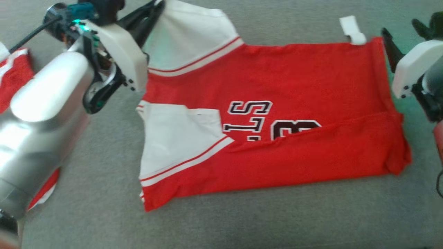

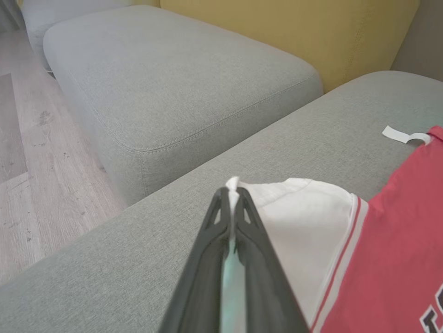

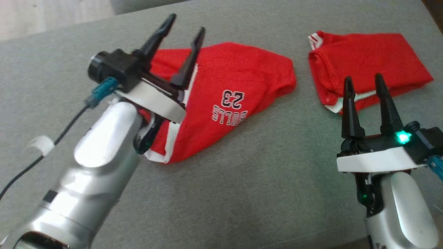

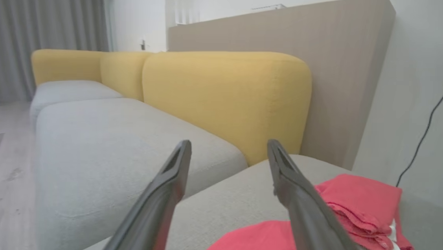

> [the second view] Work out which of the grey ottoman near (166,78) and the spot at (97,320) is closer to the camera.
the spot at (97,320)
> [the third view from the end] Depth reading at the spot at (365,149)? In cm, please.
approximately 30.6 cm
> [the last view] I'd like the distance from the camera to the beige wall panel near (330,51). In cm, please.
approximately 75.8 cm
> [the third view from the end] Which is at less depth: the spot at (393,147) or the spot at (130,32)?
the spot at (393,147)
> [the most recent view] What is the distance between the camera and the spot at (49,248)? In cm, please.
approximately 35.3 cm
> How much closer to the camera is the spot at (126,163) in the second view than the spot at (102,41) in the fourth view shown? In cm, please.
251.4 cm
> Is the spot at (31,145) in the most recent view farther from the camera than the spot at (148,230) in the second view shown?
yes
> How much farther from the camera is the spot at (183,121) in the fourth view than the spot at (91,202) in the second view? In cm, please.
15.9 cm
